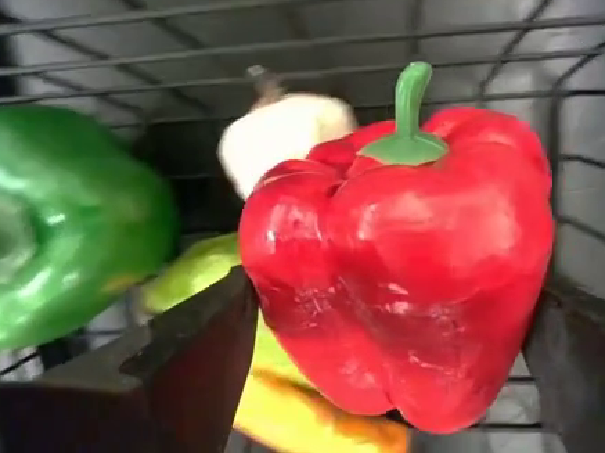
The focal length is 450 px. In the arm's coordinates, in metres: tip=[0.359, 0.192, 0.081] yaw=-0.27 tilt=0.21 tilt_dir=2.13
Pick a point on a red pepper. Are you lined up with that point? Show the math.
Red pepper: at (399, 259)
Where the gripper would land: (387, 286)
Error right in the picture: about 0.004 m
Error up in the picture: about 0.017 m
Picture right, in the arm's axes = (cos(yaw), sin(yaw)) = (cos(-0.27), sin(-0.27)) = (0.964, -0.267)
Picture up, in the arm's axes = (-sin(yaw), cos(yaw)) = (0.267, 0.964)
Move = error right * picture right + error up * picture up = 0.004 * (0.964, -0.267) + 0.017 * (0.267, 0.964) = (0.008, 0.015) m
New position = tip + move = (0.359, 0.192) + (0.008, 0.015) = (0.367, 0.207) m
Distance to move = sqrt(0.008^2 + 0.015^2) = 0.017 m
Lined up (within 0.02 m)? 0.017 < 0.02, so yes
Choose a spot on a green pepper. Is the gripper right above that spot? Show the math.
Green pepper: at (11, 218)
Where the gripper would land: (387, 286)
Error right in the picture: about -0.106 m
Error up in the picture: about 0.013 m
Picture right, in the arm's axes = (cos(yaw), sin(yaw)) = (cos(-0.27), sin(-0.27)) = (0.964, -0.267)
Picture up, in the arm's axes = (-sin(yaw), cos(yaw)) = (0.267, 0.964)
Move = error right * picture right + error up * picture up = -0.106 * (0.964, -0.267) + 0.013 * (0.267, 0.964) = (-0.099, 0.041) m
New position = tip + move = (0.359, 0.192) + (-0.099, 0.041) = (0.260, 0.233) m
Distance to move = sqrt((-0.099)^2 + 0.041^2) = 0.107 m
Lined up (within 0.02 m)? 0.107 >= 0.02, so no
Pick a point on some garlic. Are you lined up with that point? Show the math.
Garlic: at (280, 129)
Where the gripper would land: (387, 286)
Error right in the picture: about -0.038 m
Error up in the picture: about 0.036 m
Picture right, in the arm's axes = (cos(yaw), sin(yaw)) = (cos(-0.27), sin(-0.27)) = (0.964, -0.267)
Picture up, in the arm's axes = (-sin(yaw), cos(yaw)) = (0.267, 0.964)
Move = error right * picture right + error up * picture up = -0.038 * (0.964, -0.267) + 0.036 * (0.267, 0.964) = (-0.027, 0.045) m
New position = tip + move = (0.359, 0.192) + (-0.027, 0.045) = (0.332, 0.237) m
Distance to move = sqrt((-0.027)^2 + 0.045^2) = 0.052 m
Lined up (within 0.02 m)? 0.052 >= 0.02, so no
